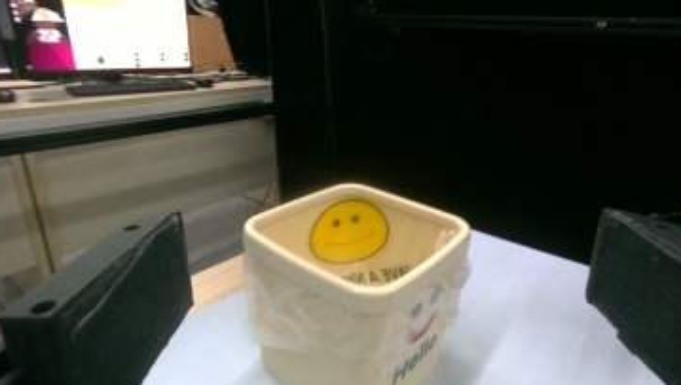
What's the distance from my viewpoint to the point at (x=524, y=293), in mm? Approximately 515 mm
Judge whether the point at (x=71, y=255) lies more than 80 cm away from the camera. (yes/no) Yes
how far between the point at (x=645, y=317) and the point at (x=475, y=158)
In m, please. Approximately 1.236 m
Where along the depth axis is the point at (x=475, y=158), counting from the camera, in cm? Approximately 125.0 cm
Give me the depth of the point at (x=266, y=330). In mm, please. Approximately 352 mm
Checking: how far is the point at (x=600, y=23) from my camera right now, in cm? Approximately 95.4 cm
